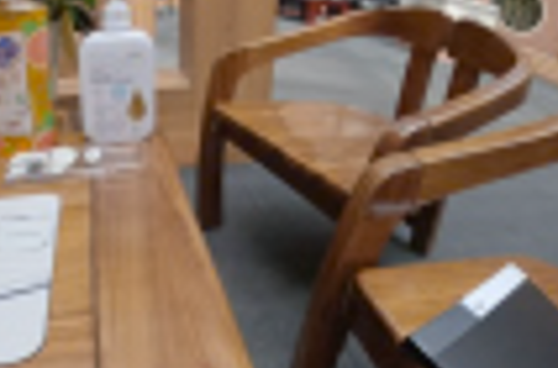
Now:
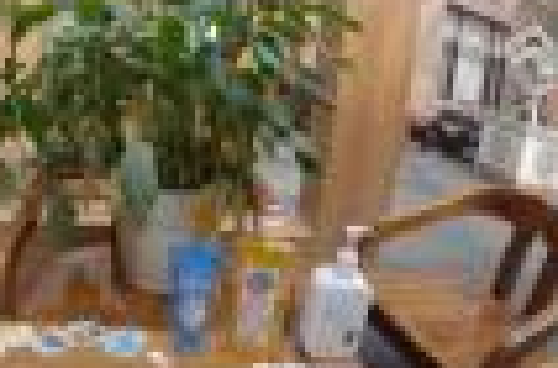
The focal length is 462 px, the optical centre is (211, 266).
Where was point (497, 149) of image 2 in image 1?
hidden
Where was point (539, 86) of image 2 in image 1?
out of view
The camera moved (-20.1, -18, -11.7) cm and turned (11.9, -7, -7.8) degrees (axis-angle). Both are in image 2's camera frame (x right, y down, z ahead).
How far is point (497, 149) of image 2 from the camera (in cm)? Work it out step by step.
Same point in image 1: hidden, so can't triangulate
Estimated depth ≈ 508.6 cm
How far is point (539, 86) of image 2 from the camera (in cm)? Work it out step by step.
Same point in image 1: out of view, so can't triangulate
Estimated depth ≈ 467.5 cm
